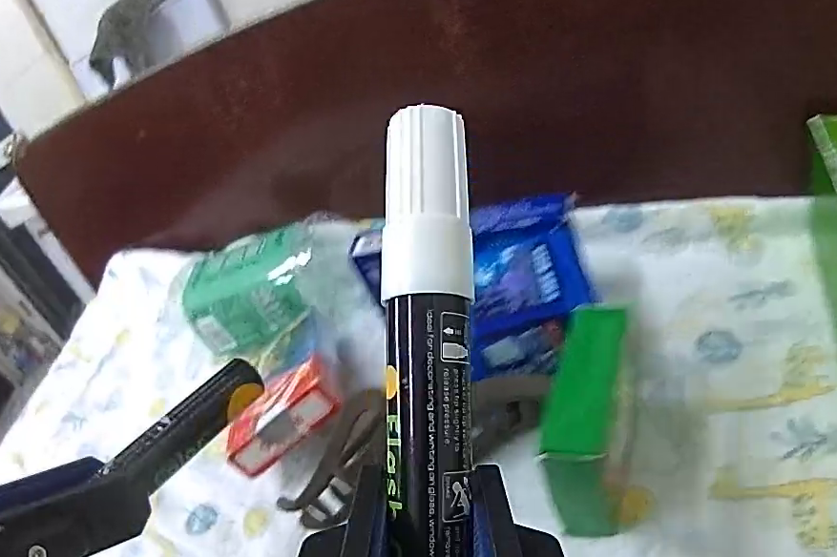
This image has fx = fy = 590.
> Out of the small green box at pixel (588, 413) and the white cap at pixel (429, 250), which one is the farther away?
The small green box
> Would the white cap at pixel (429, 250) go between two walls 3.1 cm apart?
Yes
> Distance, the white cap at pixel (429, 250) to the small green box at pixel (588, 413)?
About 8.6 cm
